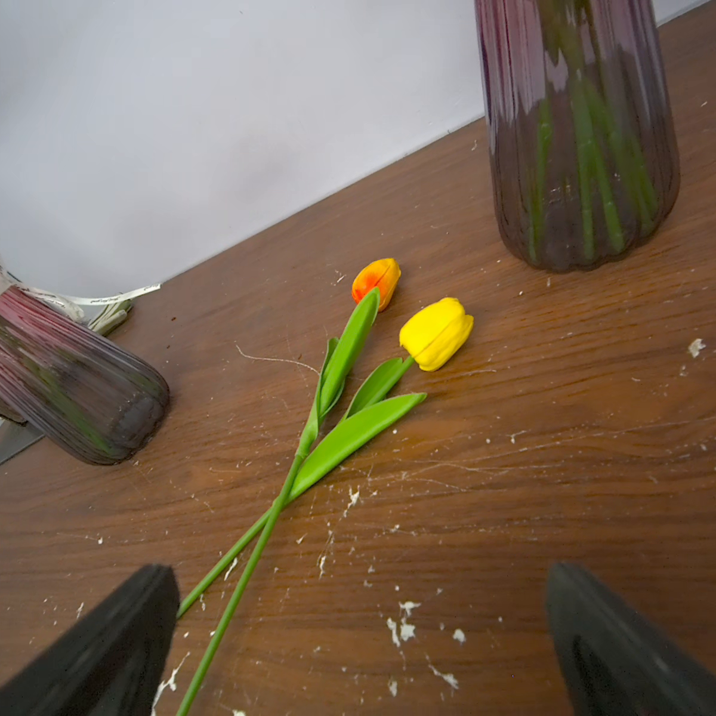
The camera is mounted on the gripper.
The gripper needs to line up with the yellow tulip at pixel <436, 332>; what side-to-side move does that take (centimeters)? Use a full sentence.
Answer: The horizontal offset in the image from the tool tip to the yellow tulip at pixel <436, 332> is 5.6 centimeters right.
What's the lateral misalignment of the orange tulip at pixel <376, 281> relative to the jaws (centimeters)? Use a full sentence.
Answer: The horizontal offset in the image from the tool tip to the orange tulip at pixel <376, 281> is 2.6 centimeters right.
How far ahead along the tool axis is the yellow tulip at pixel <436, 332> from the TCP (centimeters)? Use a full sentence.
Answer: Depth-wise, along the approach, the yellow tulip at pixel <436, 332> lies in front of the fingers by 16.5 centimeters.
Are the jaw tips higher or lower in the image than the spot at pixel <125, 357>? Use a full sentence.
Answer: In the image, the jaw tips appear lower than the spot at pixel <125, 357>.
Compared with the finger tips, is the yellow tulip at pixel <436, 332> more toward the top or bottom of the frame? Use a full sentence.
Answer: The yellow tulip at pixel <436, 332> is nearer the top of the frame than the finger tips.
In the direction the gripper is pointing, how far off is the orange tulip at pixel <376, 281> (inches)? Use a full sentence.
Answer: The approach-axis offset between the TCP and the orange tulip at pixel <376, 281> is 10.0 inches.
